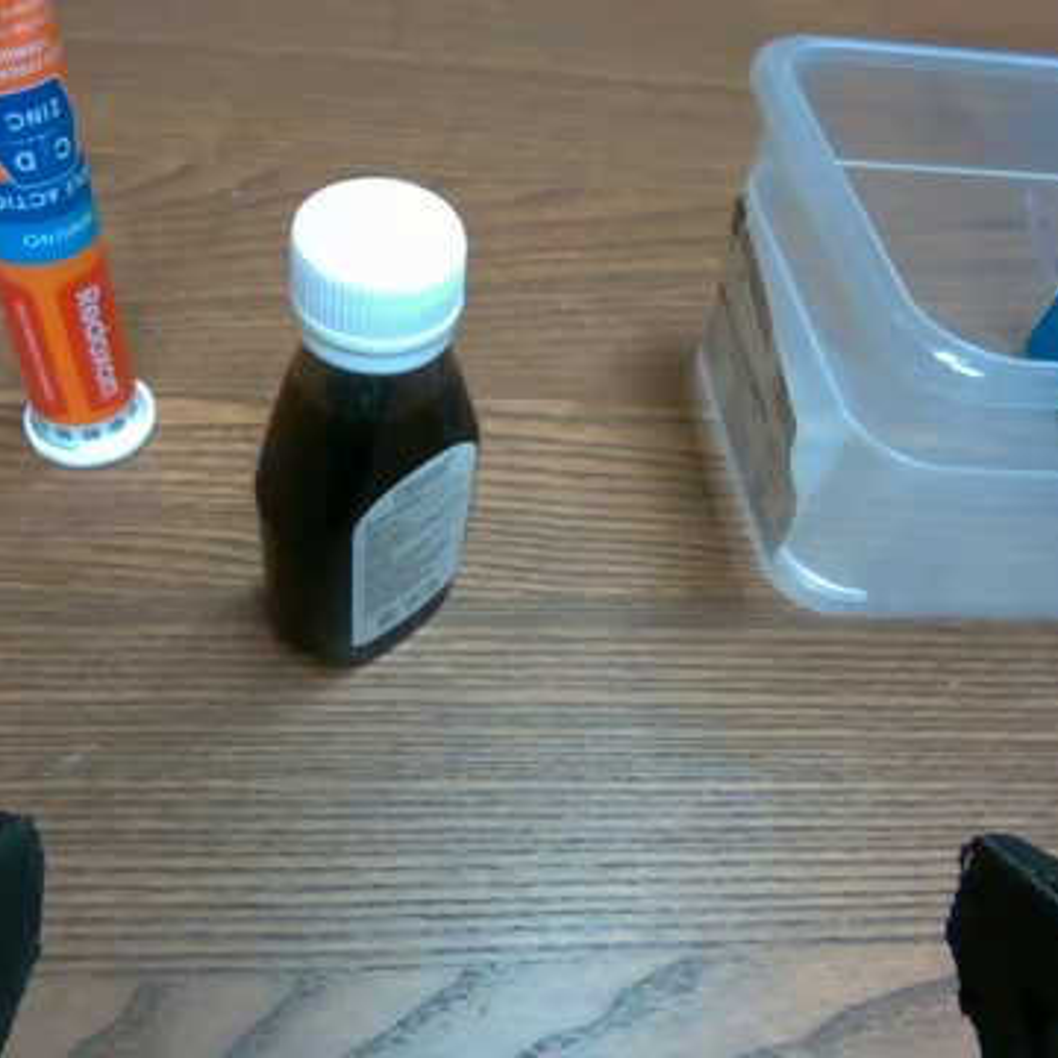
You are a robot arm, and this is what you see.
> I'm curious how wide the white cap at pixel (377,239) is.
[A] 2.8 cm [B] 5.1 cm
A
